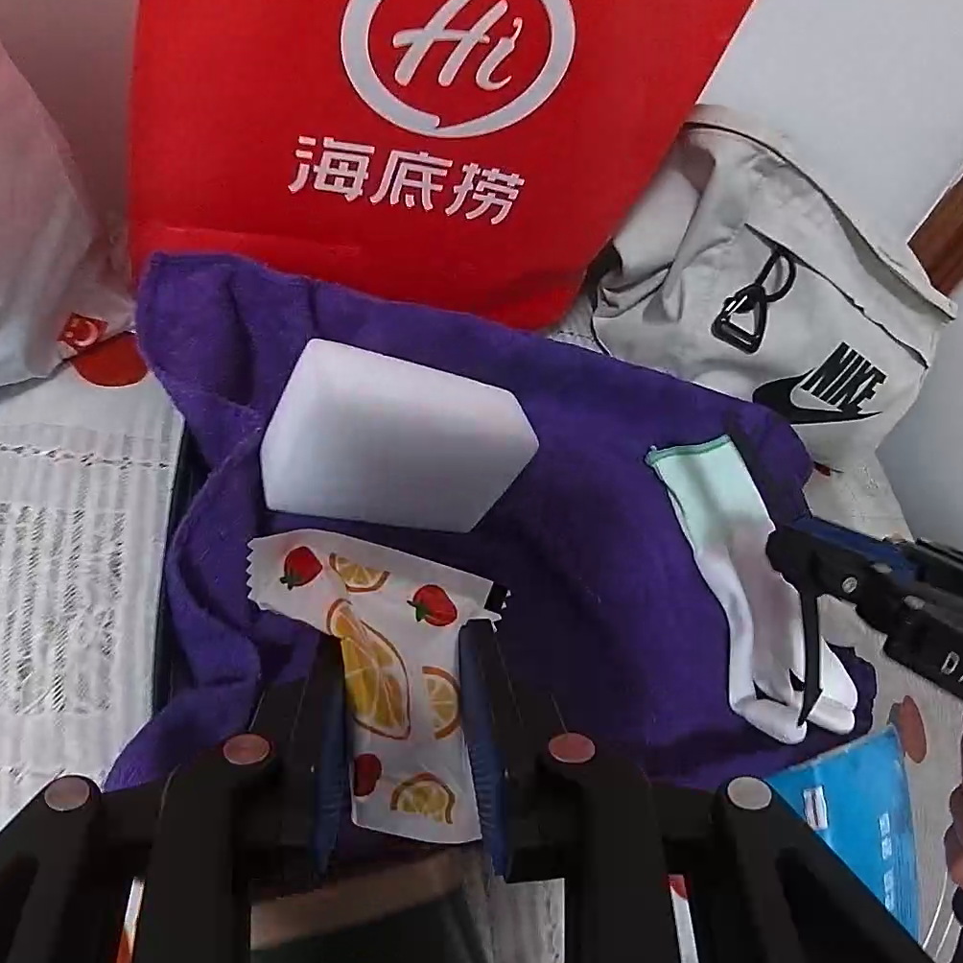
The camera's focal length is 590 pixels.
Report the depth value at the white sponge block. Answer in mm. Number only.

181

Before I do anything, I need to know how wide the white sponge block is. Answer in mm. Number only.

57

Give me the direct distance from the white sponge block located at (395, 440) to the red paper bag located at (414, 61). Answer in mm. Number only.

138

